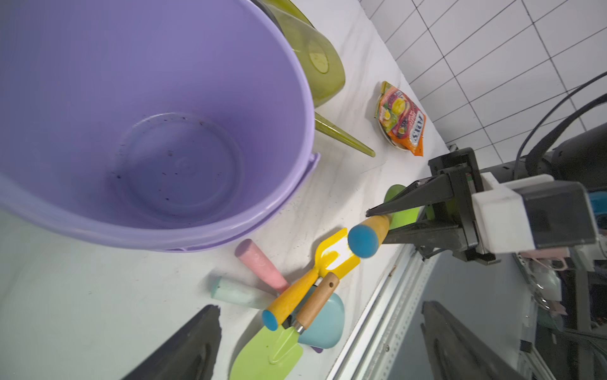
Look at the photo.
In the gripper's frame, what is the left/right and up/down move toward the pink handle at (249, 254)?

7.6 centimetres left; 8.9 centimetres down.

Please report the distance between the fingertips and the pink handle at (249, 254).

17.6 centimetres.

